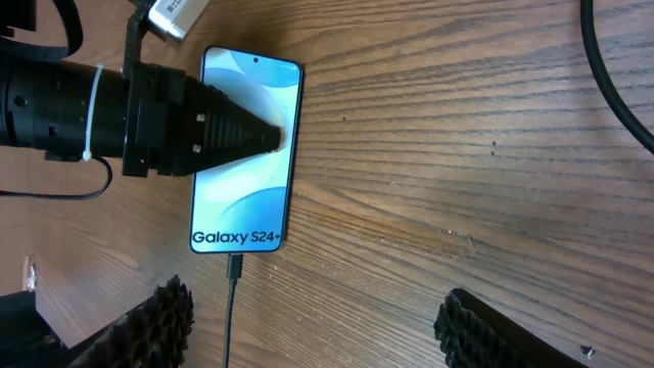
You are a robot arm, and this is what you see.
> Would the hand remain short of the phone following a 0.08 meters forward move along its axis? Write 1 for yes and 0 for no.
1
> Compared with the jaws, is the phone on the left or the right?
left
